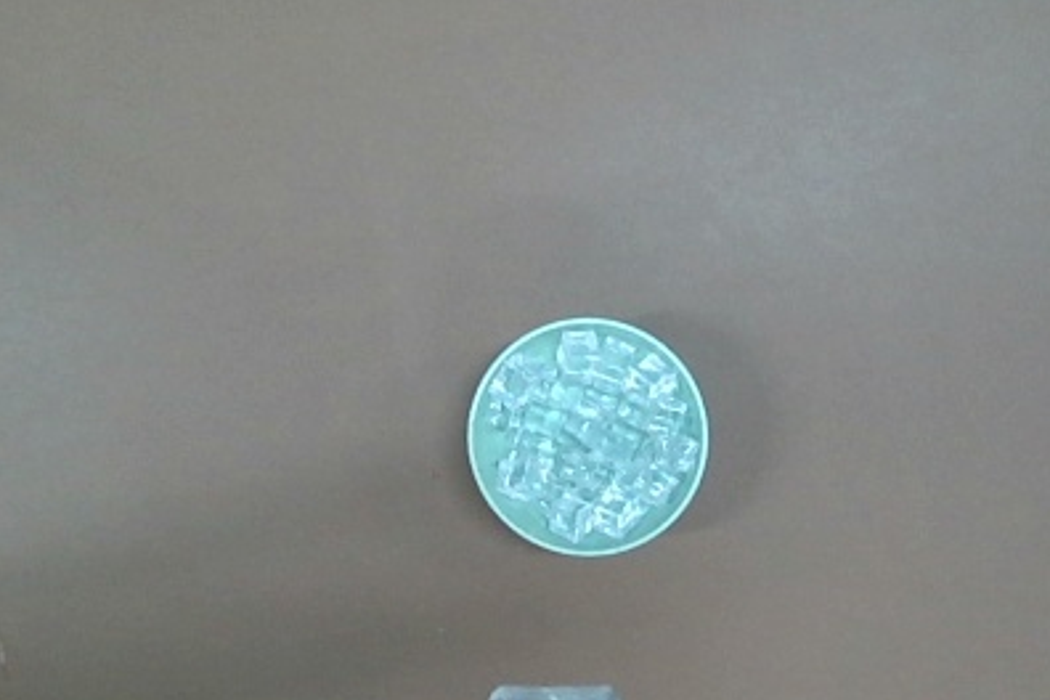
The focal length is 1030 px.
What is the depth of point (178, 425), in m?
0.628
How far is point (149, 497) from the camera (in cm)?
63.3
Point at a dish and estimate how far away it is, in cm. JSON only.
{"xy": [587, 438], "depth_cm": 58.8}
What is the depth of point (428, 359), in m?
0.620
